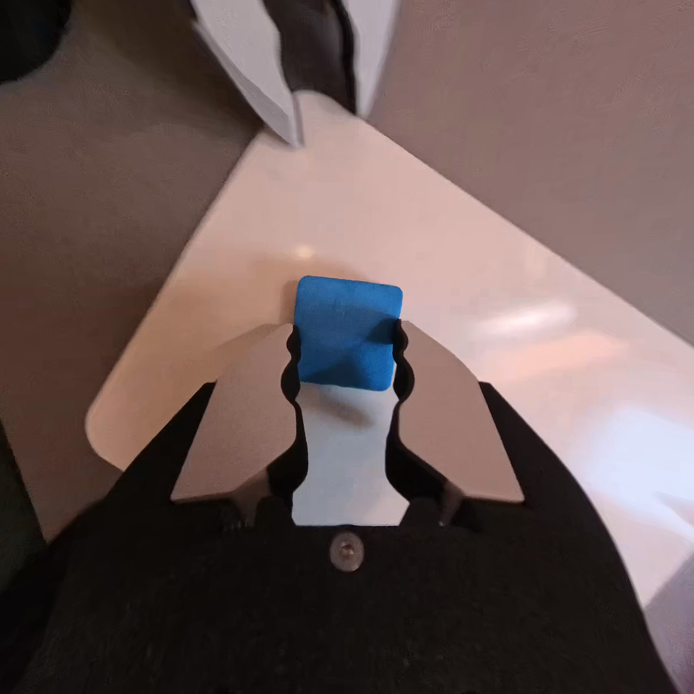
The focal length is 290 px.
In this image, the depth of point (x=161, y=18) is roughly 148 mm.
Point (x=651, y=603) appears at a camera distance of 163 mm.
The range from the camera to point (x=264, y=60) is 111 mm.
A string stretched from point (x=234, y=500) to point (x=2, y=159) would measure 229 mm.
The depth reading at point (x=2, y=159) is 156 mm.
